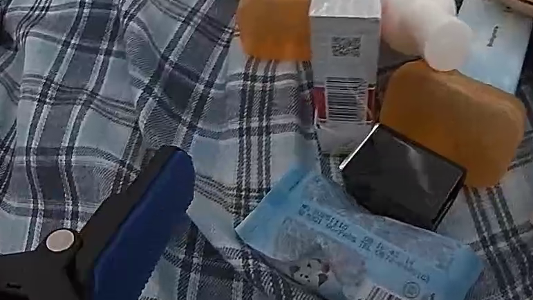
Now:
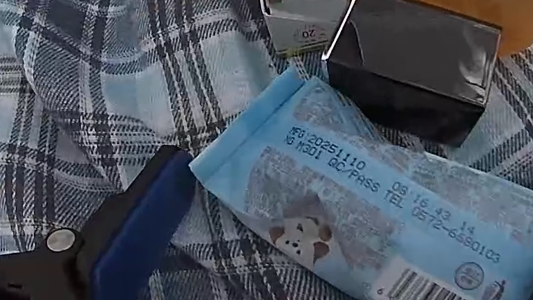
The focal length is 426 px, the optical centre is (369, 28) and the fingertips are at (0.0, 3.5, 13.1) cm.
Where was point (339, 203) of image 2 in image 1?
[333, 249]
